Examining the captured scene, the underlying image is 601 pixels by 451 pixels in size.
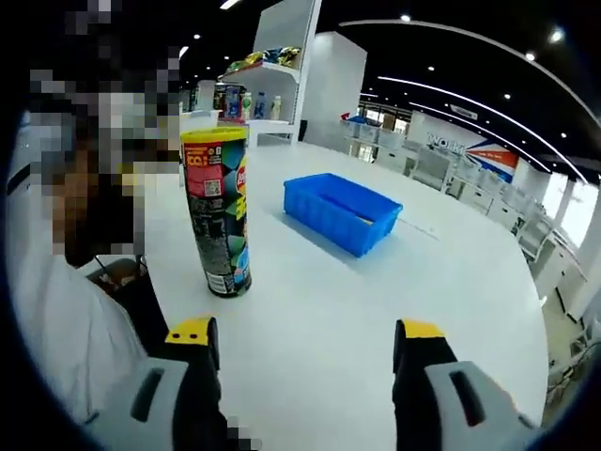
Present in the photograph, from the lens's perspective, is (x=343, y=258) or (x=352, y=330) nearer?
(x=352, y=330)

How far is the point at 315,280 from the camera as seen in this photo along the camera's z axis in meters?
0.298

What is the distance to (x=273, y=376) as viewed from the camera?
164 millimetres

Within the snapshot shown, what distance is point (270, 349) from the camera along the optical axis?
0.192 meters

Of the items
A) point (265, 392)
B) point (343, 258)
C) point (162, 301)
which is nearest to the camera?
point (265, 392)

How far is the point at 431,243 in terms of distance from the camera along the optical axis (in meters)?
0.434

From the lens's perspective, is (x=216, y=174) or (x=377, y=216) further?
(x=377, y=216)

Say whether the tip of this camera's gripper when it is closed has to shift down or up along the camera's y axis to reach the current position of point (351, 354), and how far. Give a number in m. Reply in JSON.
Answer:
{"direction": "down", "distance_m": 0.098}

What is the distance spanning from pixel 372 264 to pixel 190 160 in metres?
0.325

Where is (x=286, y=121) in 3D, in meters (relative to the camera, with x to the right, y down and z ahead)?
(-0.153, -0.689, 1.167)

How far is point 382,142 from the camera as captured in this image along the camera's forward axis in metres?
2.319

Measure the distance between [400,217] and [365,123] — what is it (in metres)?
2.376

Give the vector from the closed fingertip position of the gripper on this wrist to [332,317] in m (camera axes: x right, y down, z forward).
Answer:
(0.019, 0.065, 0.116)

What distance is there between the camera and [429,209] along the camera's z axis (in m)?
0.629

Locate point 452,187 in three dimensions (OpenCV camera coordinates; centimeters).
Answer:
(176.6, -48.9, 197.8)

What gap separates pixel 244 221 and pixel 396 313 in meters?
0.247

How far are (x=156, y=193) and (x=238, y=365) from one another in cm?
55.8

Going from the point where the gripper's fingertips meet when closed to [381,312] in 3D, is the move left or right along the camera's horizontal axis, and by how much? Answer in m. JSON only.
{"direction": "right", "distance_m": 0.093}

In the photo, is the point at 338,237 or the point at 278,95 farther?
the point at 278,95

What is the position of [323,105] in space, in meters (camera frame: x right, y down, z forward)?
(0.191, -1.747, 2.481)

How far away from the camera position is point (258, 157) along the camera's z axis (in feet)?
2.890

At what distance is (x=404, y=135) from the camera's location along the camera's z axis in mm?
2278

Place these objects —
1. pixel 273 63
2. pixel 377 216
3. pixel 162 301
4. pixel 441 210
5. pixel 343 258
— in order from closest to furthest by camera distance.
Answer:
pixel 162 301 → pixel 343 258 → pixel 377 216 → pixel 441 210 → pixel 273 63

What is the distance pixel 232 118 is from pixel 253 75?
0.370 meters

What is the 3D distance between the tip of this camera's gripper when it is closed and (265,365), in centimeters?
12.3

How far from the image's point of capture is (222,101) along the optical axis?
46.19 inches

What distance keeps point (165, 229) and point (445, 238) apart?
0.704 meters
